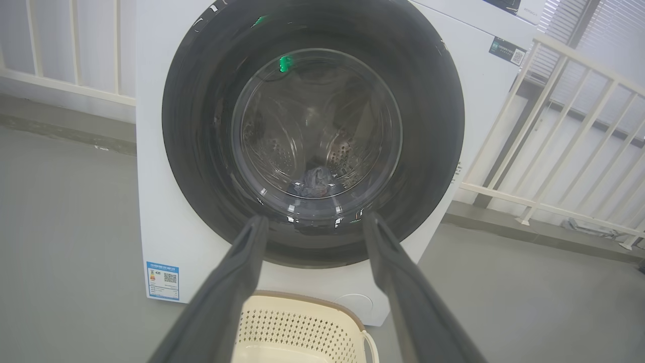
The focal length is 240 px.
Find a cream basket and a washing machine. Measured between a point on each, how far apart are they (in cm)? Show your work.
Cream basket: at (299, 329), depth ≈ 51.6 cm
Washing machine: at (319, 102), depth ≈ 40.2 cm
Offset across the image ≈ 44.8 cm
Depth offset = 51.6 - 40.2 = 11.4 cm
Straight-line distance = sqrt(offset across the image^2 + depth offset^2) = sqrt(44.8^2 + 11.4^2) = 46.2 cm
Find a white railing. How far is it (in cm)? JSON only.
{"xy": [556, 169], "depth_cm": 130.8}
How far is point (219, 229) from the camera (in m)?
0.425
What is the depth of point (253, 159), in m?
0.430
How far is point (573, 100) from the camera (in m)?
1.149
